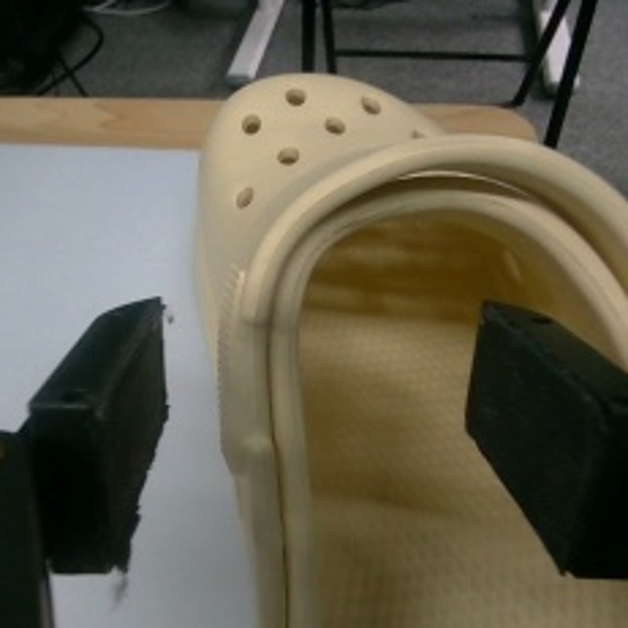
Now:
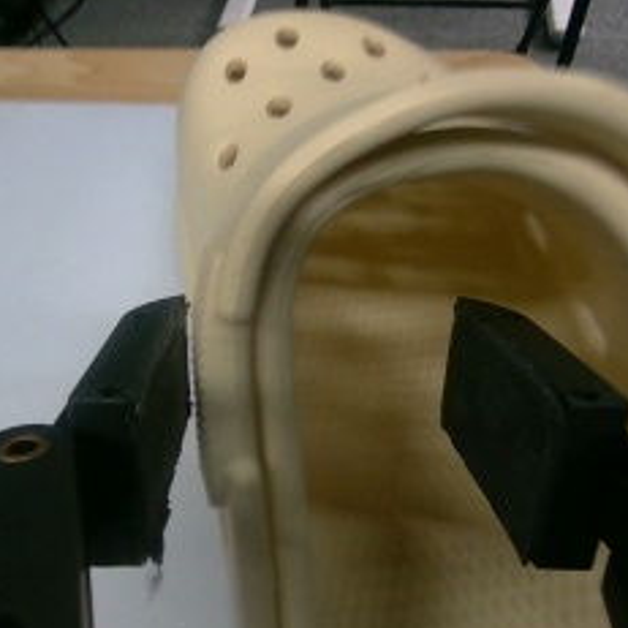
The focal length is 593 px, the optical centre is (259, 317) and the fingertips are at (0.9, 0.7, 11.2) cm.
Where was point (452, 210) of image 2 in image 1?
[440, 247]
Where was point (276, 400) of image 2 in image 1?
[285, 388]
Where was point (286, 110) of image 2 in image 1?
[295, 158]
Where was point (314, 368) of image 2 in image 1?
[315, 381]
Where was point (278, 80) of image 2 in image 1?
[288, 133]
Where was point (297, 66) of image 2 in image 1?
[304, 121]
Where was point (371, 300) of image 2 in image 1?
[367, 323]
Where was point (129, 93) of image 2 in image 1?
[150, 139]
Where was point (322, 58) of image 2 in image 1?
[325, 115]
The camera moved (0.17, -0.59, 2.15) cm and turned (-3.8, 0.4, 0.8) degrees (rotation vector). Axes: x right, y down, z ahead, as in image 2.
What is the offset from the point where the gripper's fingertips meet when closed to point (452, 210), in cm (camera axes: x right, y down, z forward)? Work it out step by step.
In image 1: (440, 247)
Lens distortion: small
Corrected for the turn = (440, 247) rotated by (3.8, -0.4, -0.8) degrees = (436, 204)
Shift in x = 436 - 452 = -16 px
Pixels from centre = 436 - 259 = 177 px
Depth = (focal length · move right - pixels from centre · move ahead) / shift = (593 · 0.17 - 177 · 2.15) / (-16) = (100.81 - 380.55) / (-16) = -279.74 / (-16) = 17.5 cm
Right of the camera = (x - centre x) · depth / focal length = (452 - 259) · 17.5 / 593 = 5.7 cm
Down from the camera = (y - centre y) · depth / focal length = (210 - 317) · 17.5 / 593 = -3.2 cm
From the fingertips = (right, down, depth) - fingertips = (5.7, -3.2, 17.5) - (0.9, 0.7, 11.2) = (4.8, -3.9, 6.3) cm
Is that point where the fingertips would close? no
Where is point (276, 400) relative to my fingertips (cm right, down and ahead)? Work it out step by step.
In image 1: (285, 388)
Lens distortion: small
Corrected for the turn = (285, 388) rotated by (3.8, -0.4, -0.8) degrees = (281, 348)
Shift in y = 348 - 400 = -52 px
Pixels from centre = 348 - 317 = 31 px
Depth = (focal length · move down - pixels from centre · move ahead) / shift = (593 · (-0.59) - 31 · 2.15) / (-52) = (-349.87 - 66.65) / (-52) = -416.52 / (-52) = 8.0 cm
Right of the camera = (x - centre x) · depth / focal length = (276 - 259) · 8.0 / 593 = 0.2 cm
Down from the camera = (y - centre y) · depth / focal length = (400 - 317) · 8.0 / 593 = 1.1 cm
From the fingertips = (right, down, depth) - fingertips = (0.2, 1.1, 8.0) - (0.9, 0.7, 11.2) = (-0.7, 0.4, -3.2) cm
Is that point where the fingertips would close? maybe
